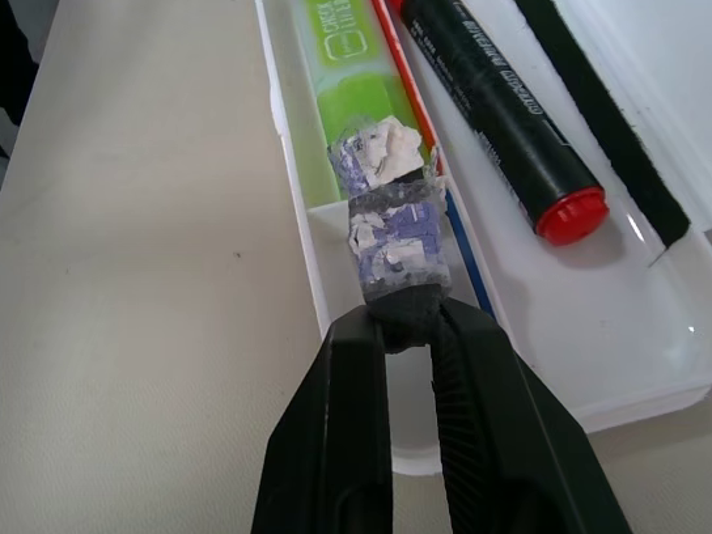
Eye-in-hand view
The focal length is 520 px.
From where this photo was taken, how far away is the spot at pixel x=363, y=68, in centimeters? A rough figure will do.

It's roughly 15 centimeters from the lens.

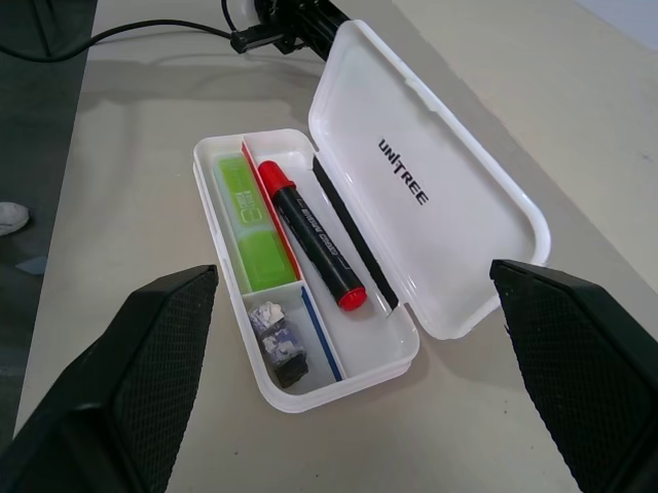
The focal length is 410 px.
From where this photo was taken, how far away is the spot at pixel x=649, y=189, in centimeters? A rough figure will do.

It's roughly 37 centimeters from the lens.

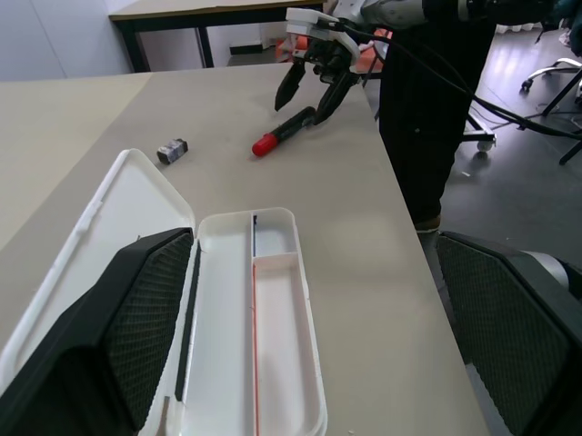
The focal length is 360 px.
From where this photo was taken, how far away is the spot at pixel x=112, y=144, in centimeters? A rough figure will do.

It's roughly 48 centimeters from the lens.

